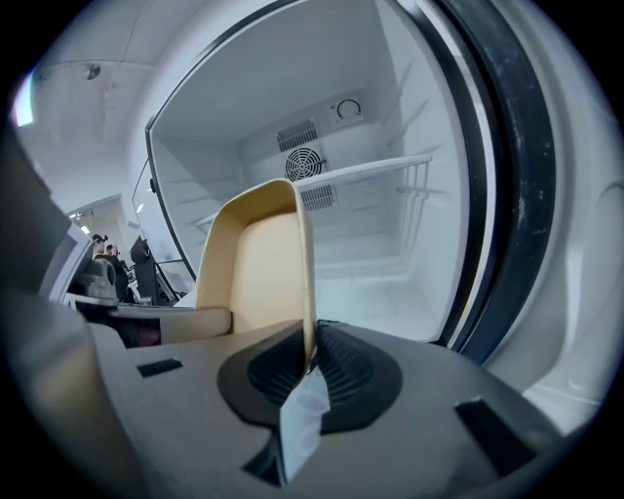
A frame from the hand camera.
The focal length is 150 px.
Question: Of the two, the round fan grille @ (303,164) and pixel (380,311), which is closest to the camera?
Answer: Pixel (380,311).

